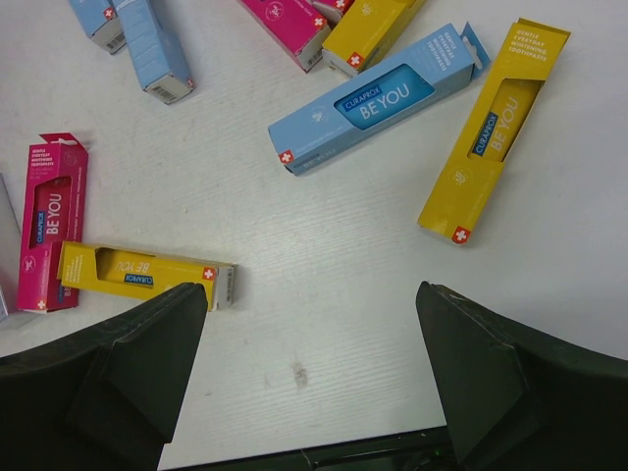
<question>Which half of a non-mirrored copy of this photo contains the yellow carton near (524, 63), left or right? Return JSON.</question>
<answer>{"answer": "right"}</answer>
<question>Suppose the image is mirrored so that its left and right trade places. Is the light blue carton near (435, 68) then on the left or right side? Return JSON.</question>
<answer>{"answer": "left"}</answer>
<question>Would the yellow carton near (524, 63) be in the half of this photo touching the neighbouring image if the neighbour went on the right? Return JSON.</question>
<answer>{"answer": "yes"}</answer>
